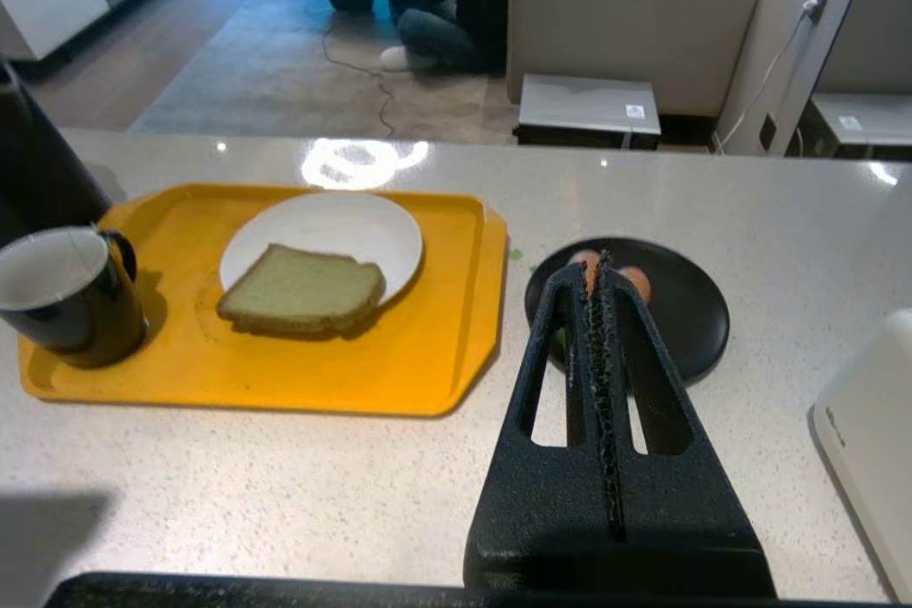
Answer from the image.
1. How far off is the bread at pixel [304, 291] from whoever took this picture? Round it.
0.53 m
2. Checking: how far is the bread at pixel [304, 291] from the yellow tray at pixel [400, 371]? Round it.
0.12 m
3. How much distance separates the camera from the mug at pixel [71, 328]? Round it.
0.45 m
4. Give the true size of the bread at pixel [304, 291] along its longest axis. Round it.
0.14 m
